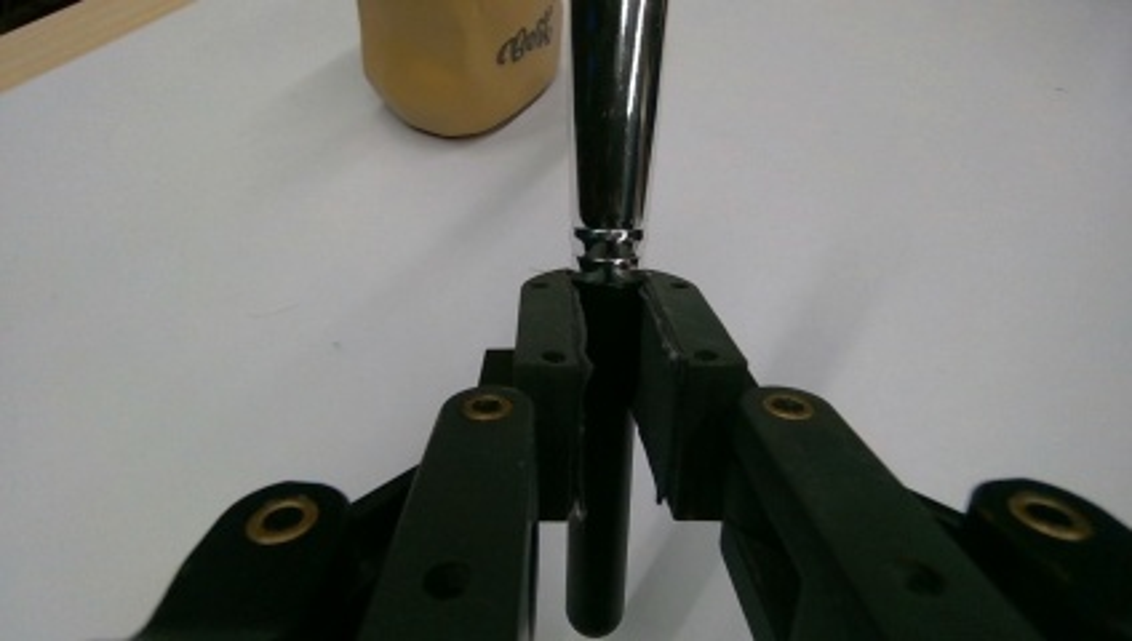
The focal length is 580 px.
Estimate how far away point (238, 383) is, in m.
0.172
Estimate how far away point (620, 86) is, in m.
0.087
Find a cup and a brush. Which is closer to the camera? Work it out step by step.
Cup: at (457, 60), depth ≈ 20.7 cm
Brush: at (615, 121), depth ≈ 8.9 cm
Compare the depths: 8.9 < 20.7
Closer: brush
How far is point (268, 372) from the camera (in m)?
0.174
